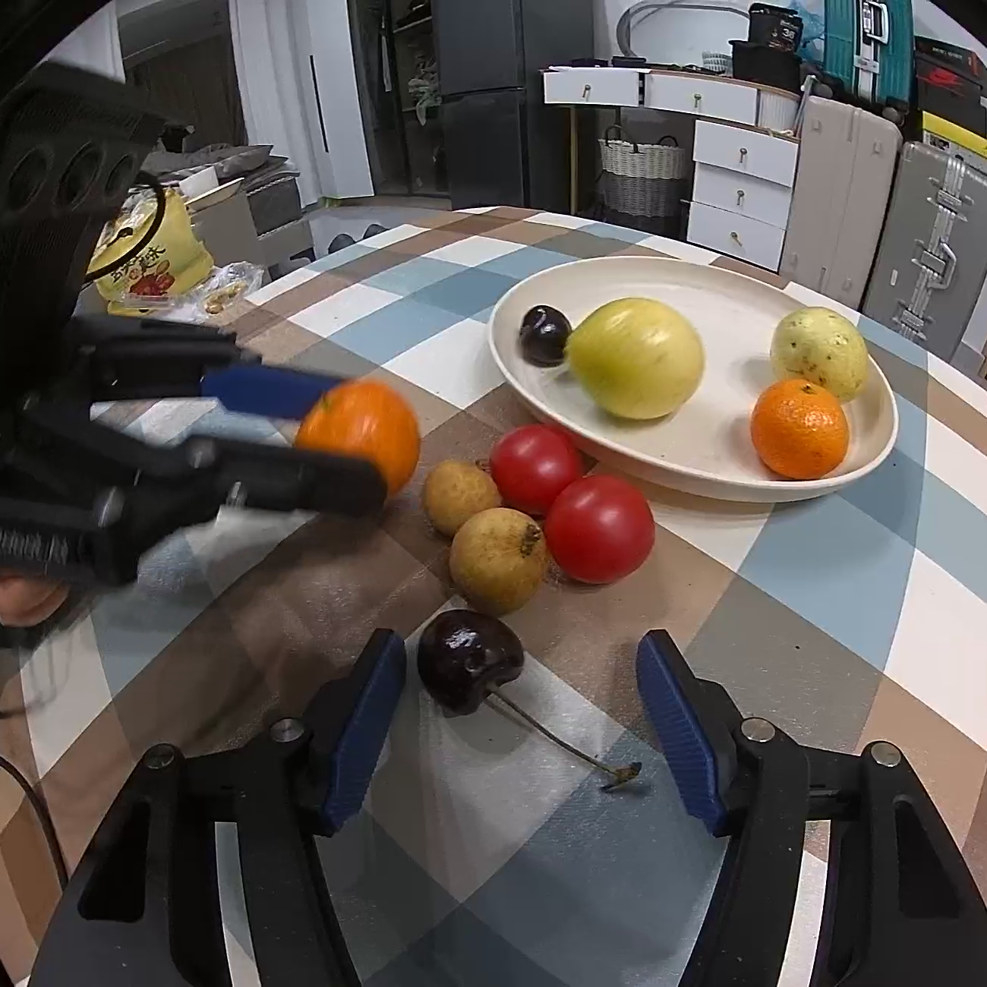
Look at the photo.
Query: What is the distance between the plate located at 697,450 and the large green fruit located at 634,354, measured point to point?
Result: 0.052 m
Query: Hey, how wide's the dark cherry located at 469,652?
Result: 0.027 m
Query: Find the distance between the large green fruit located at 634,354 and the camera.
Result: 0.157 m
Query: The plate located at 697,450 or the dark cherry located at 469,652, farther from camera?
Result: the plate
